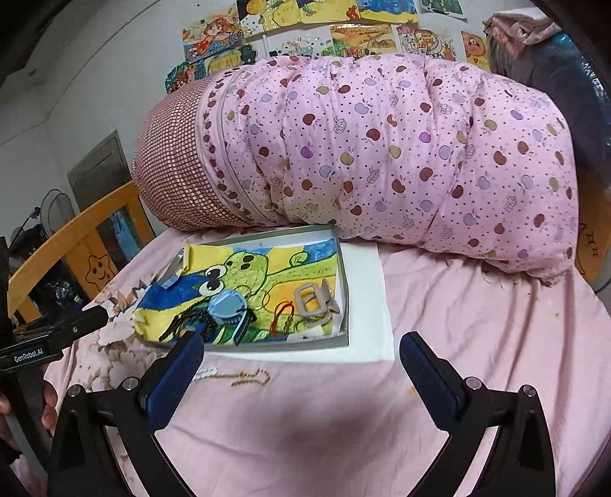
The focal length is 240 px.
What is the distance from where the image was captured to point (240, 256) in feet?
1.558

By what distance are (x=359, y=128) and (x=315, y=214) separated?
0.174 m

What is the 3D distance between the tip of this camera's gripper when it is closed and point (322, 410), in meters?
0.150

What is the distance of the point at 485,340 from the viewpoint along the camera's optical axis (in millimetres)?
221

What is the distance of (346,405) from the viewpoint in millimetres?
218

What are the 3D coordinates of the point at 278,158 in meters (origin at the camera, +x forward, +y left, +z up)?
(0.356, 0.038, 0.175)

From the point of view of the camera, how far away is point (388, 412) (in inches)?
7.86

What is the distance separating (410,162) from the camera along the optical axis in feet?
0.894

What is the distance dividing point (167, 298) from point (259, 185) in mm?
282

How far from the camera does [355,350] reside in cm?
27.6

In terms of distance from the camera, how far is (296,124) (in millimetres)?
309

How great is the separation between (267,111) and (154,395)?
386 mm

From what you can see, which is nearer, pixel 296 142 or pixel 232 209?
pixel 296 142

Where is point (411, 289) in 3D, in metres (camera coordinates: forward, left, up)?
(0.330, -0.168, -0.036)

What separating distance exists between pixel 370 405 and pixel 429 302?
0.168m

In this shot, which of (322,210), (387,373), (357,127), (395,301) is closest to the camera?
(387,373)

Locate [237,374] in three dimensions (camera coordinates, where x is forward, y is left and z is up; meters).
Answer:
(0.275, 0.083, -0.140)

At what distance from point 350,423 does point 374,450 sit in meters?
0.040

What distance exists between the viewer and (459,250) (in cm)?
31.2

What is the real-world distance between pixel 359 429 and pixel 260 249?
37.8cm

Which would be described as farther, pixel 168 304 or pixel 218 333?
pixel 168 304

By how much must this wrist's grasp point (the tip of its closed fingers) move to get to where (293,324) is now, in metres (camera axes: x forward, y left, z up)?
(0.192, 0.013, -0.045)

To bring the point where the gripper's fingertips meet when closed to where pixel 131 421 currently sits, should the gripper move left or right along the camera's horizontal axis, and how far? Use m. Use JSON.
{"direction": "left", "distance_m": 0.052}

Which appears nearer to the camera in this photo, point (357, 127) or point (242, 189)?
point (357, 127)

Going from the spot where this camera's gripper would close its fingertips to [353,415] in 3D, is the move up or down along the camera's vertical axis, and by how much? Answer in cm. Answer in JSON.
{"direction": "down", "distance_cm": 12.0}

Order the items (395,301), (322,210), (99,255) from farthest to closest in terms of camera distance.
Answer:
(99,255), (322,210), (395,301)

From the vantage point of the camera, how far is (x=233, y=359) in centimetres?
29.3
